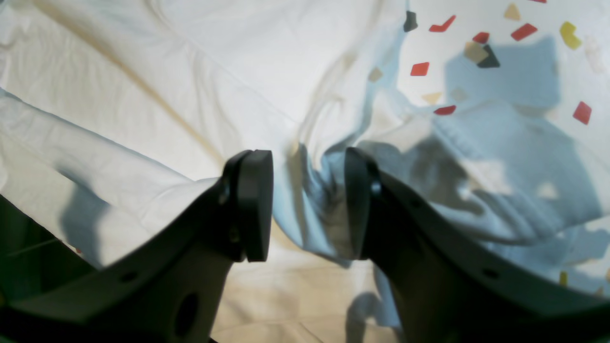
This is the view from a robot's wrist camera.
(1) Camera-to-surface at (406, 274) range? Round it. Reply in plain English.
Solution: Roughly 3 inches from the viewpoint.
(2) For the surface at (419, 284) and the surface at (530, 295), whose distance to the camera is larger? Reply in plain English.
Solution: Looks like the surface at (419, 284).
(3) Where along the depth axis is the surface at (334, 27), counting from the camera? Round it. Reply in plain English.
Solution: The surface at (334, 27) sits about 7 inches away.
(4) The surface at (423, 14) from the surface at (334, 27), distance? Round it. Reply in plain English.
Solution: approx 2 inches
